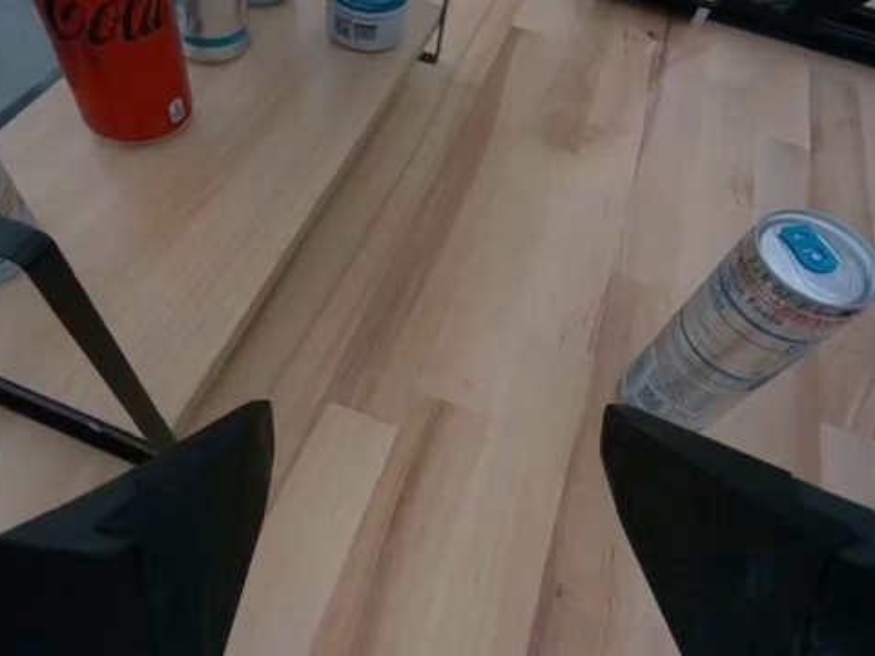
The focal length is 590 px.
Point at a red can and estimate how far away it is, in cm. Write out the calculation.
Location: (113, 35)
Edges: (67, 76), (181, 51)
Span in the image = sqrt((181 - 67)^2 + (76 - 51)^2) = 117 px
Actual span ≈ 6.1 cm
Depth = focal length * actual span / span in the image = 590 * 6.1 / 117 = 30.8 cm
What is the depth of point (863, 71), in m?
0.572
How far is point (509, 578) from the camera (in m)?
0.290
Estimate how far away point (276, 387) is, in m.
0.331
